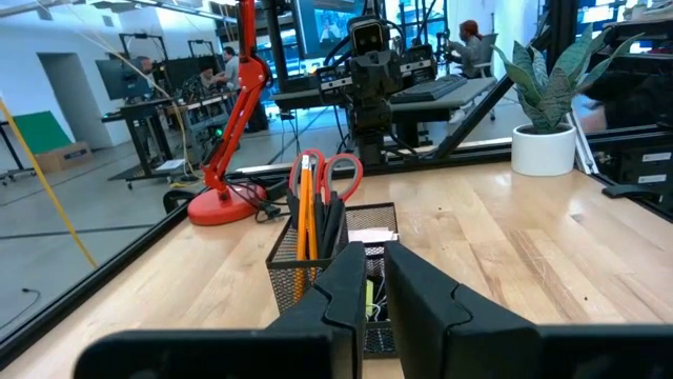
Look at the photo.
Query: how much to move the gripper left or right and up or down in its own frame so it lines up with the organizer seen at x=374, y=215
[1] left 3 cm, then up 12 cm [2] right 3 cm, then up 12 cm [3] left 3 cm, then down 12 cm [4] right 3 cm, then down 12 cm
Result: [4] right 3 cm, then down 12 cm
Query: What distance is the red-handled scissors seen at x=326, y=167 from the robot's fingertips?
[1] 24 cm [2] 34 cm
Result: [1] 24 cm
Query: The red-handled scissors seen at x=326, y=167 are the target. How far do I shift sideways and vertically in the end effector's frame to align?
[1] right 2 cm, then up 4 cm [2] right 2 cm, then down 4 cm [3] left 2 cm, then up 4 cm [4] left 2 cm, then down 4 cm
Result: [4] left 2 cm, then down 4 cm
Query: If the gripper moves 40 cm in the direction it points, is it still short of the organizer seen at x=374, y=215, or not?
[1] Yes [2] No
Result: [2] No
